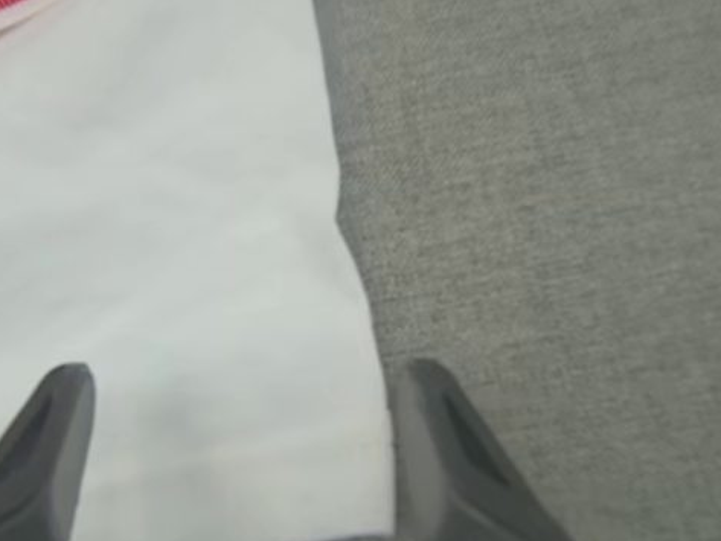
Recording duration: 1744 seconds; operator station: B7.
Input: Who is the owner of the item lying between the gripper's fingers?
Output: The photo cannot tell.
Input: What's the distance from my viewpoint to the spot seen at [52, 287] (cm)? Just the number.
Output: 11.4
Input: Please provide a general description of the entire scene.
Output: A piece of white, cloth-like material covers much of the left side of the view, resting on a grey woven surface. Dark grey gripper fingers extend into the view from the bottom, and a small patch of red with a pale edge appears in the upper left corner.
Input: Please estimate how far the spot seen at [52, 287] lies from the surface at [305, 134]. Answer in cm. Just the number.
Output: 4.7
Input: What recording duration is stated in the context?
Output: The stated recording duration is 1744 seconds.
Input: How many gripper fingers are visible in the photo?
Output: Two fingers.
